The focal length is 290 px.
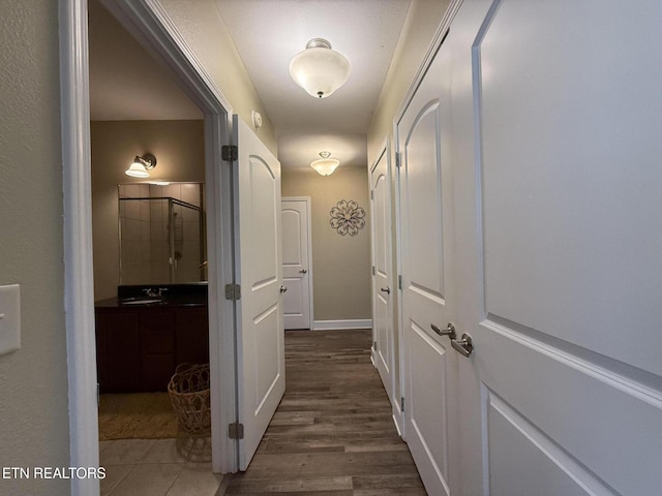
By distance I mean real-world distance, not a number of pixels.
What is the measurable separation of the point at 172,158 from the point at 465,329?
2.98 metres

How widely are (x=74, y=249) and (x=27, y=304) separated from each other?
13 cm

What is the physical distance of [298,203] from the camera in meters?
4.42

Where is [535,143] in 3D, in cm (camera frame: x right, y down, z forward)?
(44, -23, 62)

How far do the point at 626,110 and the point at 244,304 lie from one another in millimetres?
1578

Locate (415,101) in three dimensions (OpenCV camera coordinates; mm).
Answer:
(422, -732, 1431)

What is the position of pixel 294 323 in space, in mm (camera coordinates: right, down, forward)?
(-567, 1174, 4418)

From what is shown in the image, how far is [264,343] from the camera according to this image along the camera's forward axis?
1948 mm

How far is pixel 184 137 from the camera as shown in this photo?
281 cm

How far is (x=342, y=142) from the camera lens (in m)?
3.36

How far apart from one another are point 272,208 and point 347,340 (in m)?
2.40

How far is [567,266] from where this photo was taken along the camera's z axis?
548 mm

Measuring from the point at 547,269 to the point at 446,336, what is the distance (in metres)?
0.62

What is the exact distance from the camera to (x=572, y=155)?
20.9 inches

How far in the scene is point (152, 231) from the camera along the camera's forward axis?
9.17ft

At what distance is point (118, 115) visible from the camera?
2.63m

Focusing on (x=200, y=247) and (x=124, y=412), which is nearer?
(x=124, y=412)

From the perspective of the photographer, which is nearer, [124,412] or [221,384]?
[221,384]

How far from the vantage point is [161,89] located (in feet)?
7.32

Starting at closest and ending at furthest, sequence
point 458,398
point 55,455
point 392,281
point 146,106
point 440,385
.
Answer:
1. point 55,455
2. point 458,398
3. point 440,385
4. point 392,281
5. point 146,106

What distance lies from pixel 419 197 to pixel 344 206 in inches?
121

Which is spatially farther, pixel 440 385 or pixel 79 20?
pixel 440 385

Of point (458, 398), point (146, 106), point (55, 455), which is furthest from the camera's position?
point (146, 106)
